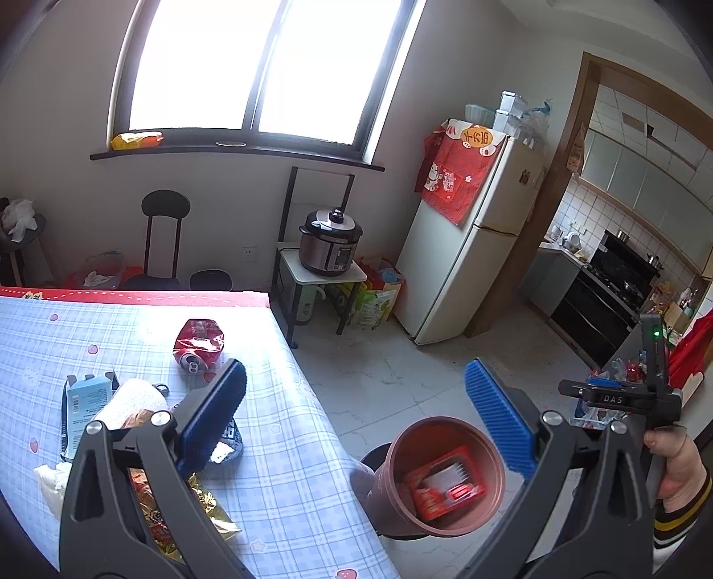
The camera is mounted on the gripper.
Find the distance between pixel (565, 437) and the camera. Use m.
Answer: around 0.053m
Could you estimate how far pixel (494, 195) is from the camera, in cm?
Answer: around 116.5cm
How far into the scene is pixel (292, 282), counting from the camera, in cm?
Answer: around 137.4cm
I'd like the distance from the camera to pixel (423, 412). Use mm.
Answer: around 1294mm
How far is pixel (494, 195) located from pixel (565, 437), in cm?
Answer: around 135.6cm
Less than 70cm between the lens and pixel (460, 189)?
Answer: no
